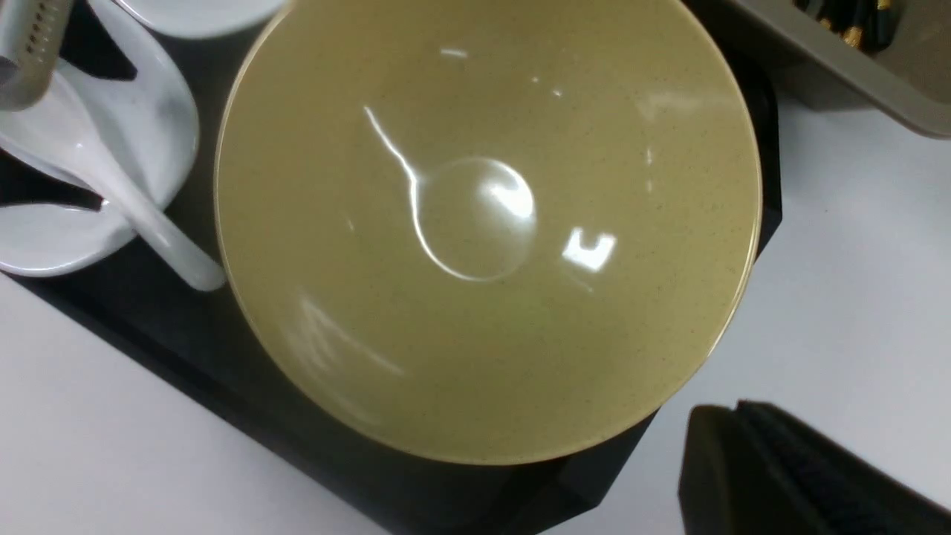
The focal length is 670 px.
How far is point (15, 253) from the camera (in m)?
0.319
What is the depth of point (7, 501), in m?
0.339
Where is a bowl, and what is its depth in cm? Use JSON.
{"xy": [482, 221], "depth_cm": 35.2}
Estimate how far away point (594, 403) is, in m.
0.286
